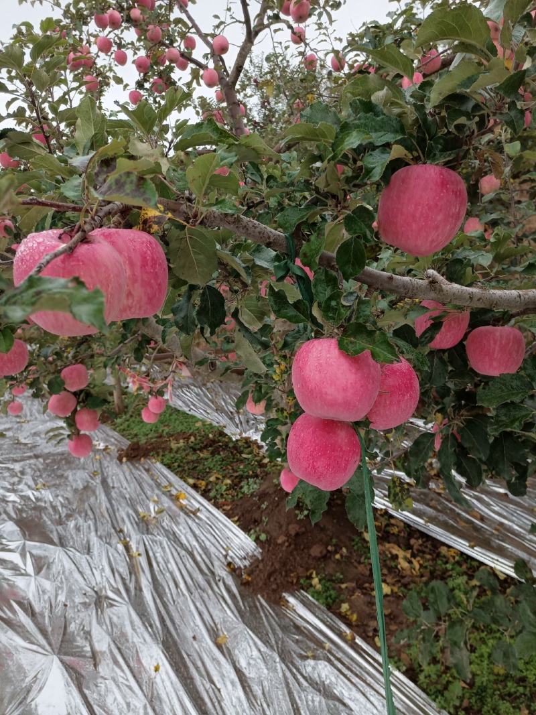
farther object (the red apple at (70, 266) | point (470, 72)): Point (470, 72).
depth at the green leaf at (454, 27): 457 mm.
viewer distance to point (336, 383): 512 mm.
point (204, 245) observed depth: 511 mm.
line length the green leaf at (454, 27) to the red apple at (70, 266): 393 mm.
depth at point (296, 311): 546 mm.
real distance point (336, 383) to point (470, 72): 311 mm.
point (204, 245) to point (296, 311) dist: 118 mm.
